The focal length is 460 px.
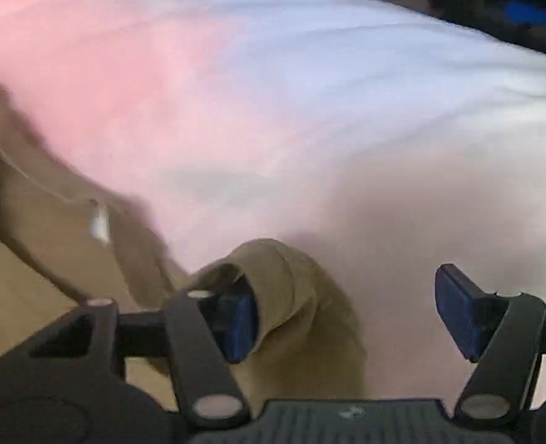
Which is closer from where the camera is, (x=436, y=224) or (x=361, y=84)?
(x=436, y=224)

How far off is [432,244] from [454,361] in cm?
5.0

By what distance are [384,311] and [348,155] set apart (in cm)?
7.2

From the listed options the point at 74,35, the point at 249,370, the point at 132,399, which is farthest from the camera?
the point at 74,35

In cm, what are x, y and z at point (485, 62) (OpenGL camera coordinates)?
(11.2, 8.4, -21.3)

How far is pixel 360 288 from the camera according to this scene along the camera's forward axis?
181mm

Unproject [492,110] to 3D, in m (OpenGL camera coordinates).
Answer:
(0.107, 0.054, -0.201)

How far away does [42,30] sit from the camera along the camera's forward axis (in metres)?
0.259

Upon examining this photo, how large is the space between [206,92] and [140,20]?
0.075m

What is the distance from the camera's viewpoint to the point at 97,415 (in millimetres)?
58

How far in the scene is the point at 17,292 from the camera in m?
0.197

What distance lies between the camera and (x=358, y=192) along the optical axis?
0.197 meters

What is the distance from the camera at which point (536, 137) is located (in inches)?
7.58

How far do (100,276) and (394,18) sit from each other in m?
0.206

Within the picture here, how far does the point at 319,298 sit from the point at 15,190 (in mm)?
163

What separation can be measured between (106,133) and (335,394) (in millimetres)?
167

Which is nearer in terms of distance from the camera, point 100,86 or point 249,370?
point 249,370

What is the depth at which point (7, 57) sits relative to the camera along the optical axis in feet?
0.843

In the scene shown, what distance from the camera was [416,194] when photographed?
192mm

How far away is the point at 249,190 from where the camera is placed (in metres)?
0.205

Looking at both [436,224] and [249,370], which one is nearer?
[249,370]

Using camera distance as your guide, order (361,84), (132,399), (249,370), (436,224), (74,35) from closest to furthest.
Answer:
(132,399) → (249,370) → (436,224) → (361,84) → (74,35)

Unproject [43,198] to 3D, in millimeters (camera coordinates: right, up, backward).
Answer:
(-116, 8, -210)
